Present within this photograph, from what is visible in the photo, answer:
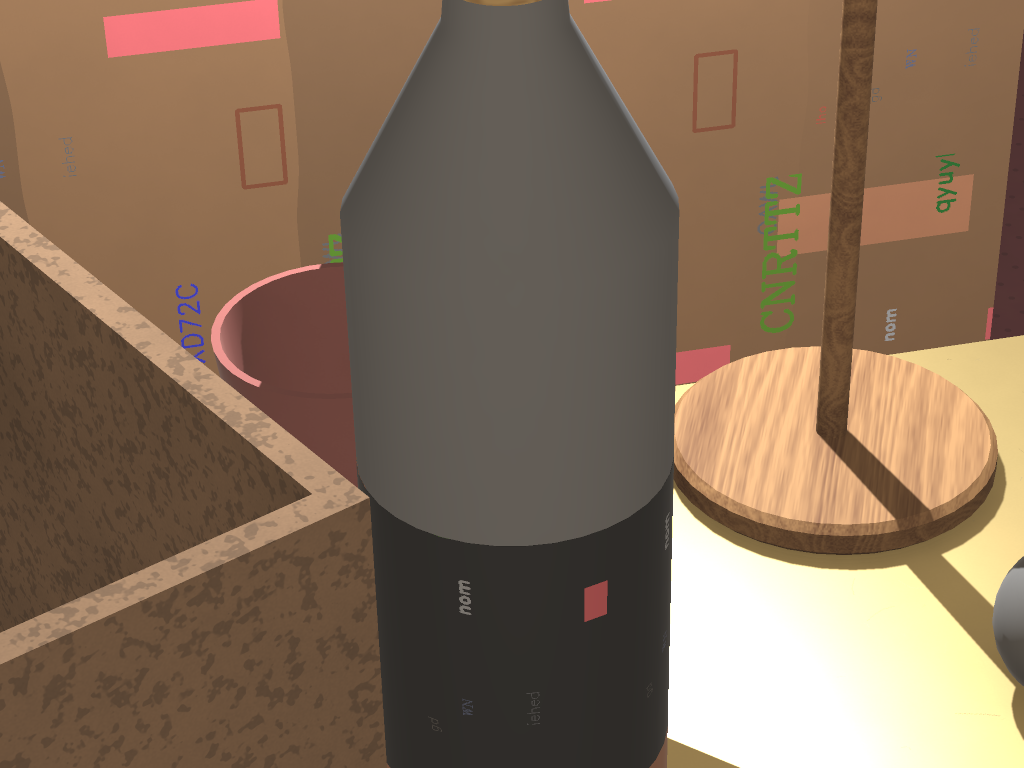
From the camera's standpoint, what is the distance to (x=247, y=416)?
1.818 feet

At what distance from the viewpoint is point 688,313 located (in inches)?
54.53

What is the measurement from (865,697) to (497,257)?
0.29 metres

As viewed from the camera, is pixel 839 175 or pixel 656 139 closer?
pixel 839 175

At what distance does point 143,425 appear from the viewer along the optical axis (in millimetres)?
594

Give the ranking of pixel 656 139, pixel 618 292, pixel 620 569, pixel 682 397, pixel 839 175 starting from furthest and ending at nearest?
pixel 656 139
pixel 682 397
pixel 839 175
pixel 620 569
pixel 618 292

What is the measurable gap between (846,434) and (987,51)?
1.635 ft

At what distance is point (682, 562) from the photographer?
86.3cm

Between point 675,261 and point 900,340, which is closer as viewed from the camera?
point 675,261

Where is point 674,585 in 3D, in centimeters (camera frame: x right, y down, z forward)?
(5.9, 7.3, 85.2)

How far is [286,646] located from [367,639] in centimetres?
2.3

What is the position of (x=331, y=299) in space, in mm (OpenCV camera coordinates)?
(-64, -30, 833)

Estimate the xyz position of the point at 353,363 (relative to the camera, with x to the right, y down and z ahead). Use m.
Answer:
(-0.042, -0.005, 0.623)

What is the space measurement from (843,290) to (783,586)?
0.365 feet

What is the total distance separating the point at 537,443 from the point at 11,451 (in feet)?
0.56

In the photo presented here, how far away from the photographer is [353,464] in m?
0.78

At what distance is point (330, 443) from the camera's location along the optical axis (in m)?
0.77

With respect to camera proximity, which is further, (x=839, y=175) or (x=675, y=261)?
(x=839, y=175)

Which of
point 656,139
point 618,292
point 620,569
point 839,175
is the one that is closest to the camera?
point 618,292

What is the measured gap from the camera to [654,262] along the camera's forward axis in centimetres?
59.2

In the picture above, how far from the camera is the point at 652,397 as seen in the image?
61.5 cm

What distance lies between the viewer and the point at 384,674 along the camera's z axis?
670 mm

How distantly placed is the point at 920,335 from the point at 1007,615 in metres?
0.67
